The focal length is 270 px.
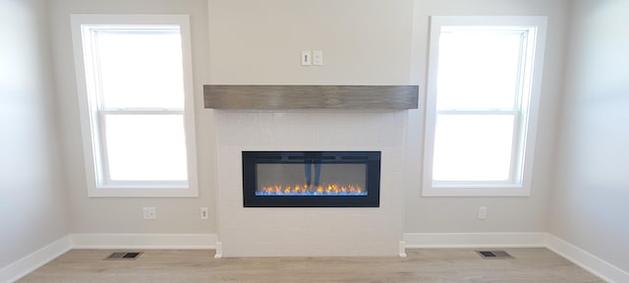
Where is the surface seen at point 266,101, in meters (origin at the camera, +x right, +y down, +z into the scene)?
(-0.38, -0.31, 2.09)

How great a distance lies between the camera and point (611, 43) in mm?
2029

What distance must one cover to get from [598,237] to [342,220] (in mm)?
2046

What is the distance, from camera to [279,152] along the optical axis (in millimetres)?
2270

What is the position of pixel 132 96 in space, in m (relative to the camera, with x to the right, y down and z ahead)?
(-1.69, -0.41, 2.46)

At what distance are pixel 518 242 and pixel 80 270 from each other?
389 cm

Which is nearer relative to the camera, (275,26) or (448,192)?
(275,26)

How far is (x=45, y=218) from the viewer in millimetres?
2283

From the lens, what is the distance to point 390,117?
7.34 feet

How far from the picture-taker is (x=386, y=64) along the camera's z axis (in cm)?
213

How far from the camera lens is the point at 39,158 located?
2.21 metres

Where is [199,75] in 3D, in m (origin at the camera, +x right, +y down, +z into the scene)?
(-1.02, -0.59, 2.35)

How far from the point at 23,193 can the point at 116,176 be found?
1.98 feet

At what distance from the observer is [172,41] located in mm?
2393

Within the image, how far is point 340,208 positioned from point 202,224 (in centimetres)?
132

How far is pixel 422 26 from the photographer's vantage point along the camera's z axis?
7.60 ft

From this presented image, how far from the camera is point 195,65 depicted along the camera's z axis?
234cm

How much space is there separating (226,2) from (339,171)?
5.41ft

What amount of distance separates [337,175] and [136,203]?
191cm
